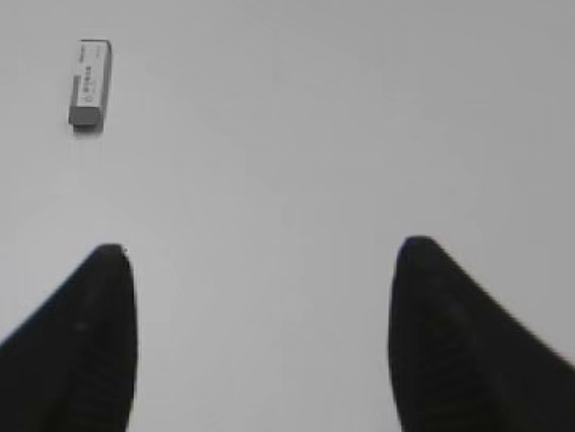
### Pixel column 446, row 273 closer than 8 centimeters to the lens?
no

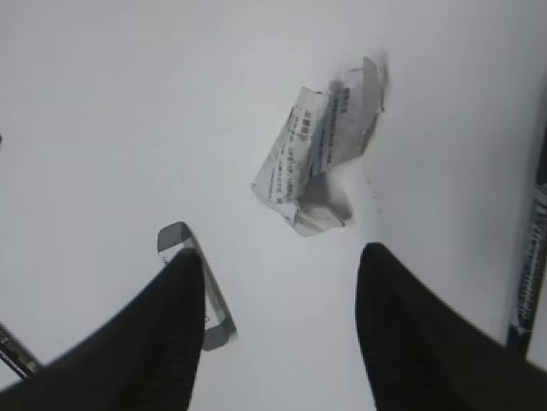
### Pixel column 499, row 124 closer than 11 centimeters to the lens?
no

